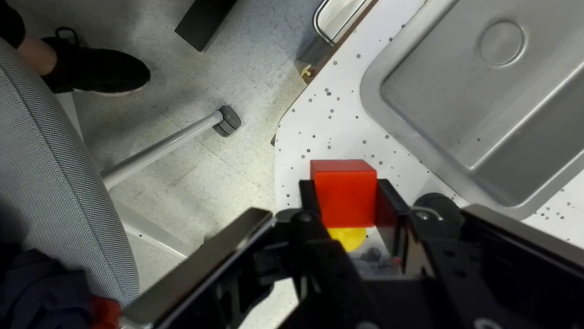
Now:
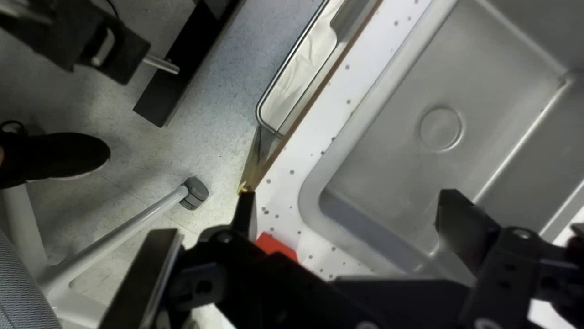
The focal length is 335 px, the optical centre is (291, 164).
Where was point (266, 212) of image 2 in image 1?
[329, 93]
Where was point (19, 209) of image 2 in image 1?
[66, 115]
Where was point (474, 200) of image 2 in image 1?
[521, 122]
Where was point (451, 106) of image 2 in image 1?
[516, 21]
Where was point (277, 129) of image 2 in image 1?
[333, 37]
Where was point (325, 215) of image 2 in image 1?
[384, 102]
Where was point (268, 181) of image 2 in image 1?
[334, 62]
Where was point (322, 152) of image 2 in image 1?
[390, 39]
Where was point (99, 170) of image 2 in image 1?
[138, 90]
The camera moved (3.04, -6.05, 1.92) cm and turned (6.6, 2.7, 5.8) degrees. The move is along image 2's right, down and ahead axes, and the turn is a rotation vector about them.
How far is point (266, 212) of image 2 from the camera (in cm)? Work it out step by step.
Same point in image 1: (329, 93)
Lens distortion: small
With the camera's turn undone = (329, 93) rotated by (-6.6, -2.7, -5.8) degrees = (307, 130)
Parallax in y = 130 - 212 = -82 px
Pixels from centre = 130 - 164 = -34 px
Depth = (focal length * move down - pixels from centre * move ahead) / parallax = (335 * (-6.05) - (-34) * 1.92) / (-82) = (-2026.75 - (-65.28)) / (-82) = -1961.47 / (-82) = 23.9 cm
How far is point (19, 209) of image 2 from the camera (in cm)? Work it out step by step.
Same point in image 1: (66, 115)
Lens distortion: small
With the camera's turn undone = (66, 115) rotated by (-6.6, -2.7, -5.8) degrees = (42, 177)
Parallax in y = 177 - 209 = -32 px
Pixels from centre = 177 - 164 = 13 px
Depth = (focal length * move down - pixels from centre * move ahead) / parallax = (335 * (-6.05) - 13 * 1.92) / (-32) = (-2026.75 - 24.96) / (-32) = -2051.71 / (-32) = 64.1 cm
